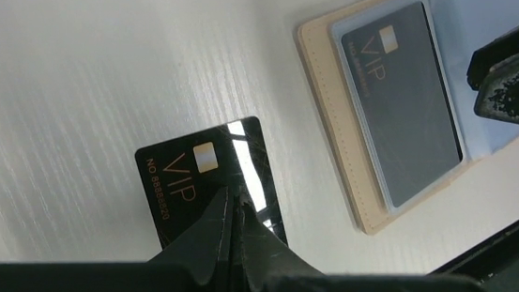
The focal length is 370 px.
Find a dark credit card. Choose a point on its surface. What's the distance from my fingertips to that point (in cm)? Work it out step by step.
Where the fingertips would meet: at (231, 201), depth ≈ 14.9 cm
Dark credit card: at (389, 52), depth ≈ 16.7 cm
Forward = object depth - fingertip depth = 16.7 - 14.9 = 1.8 cm
Right of the fingertips ≈ 7.3 cm
Down from the fingertips ≈ -6.6 cm
Total distance = √(forward² + right² + down²) = √(1.8² + 7.3² + (-6.6)²) = 10.0 cm
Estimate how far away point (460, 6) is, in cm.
18.4
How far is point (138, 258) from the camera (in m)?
0.142
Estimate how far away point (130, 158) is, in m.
0.138
